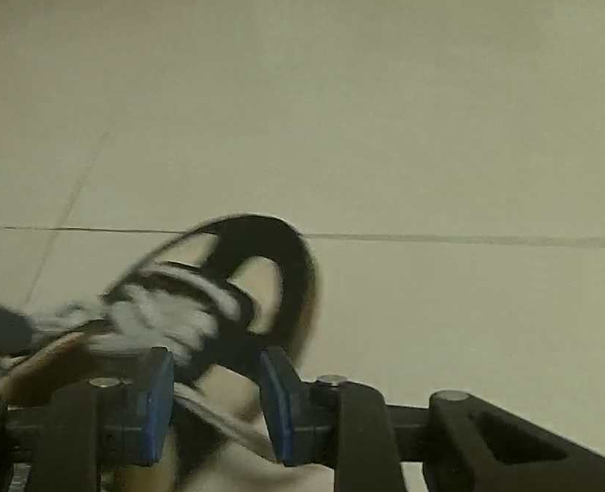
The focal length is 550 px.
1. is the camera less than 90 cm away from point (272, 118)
yes
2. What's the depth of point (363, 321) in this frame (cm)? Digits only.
30.7
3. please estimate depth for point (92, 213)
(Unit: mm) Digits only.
369
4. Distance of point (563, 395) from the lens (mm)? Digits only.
269
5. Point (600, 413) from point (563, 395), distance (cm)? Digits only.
2.5
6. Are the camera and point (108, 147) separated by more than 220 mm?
yes
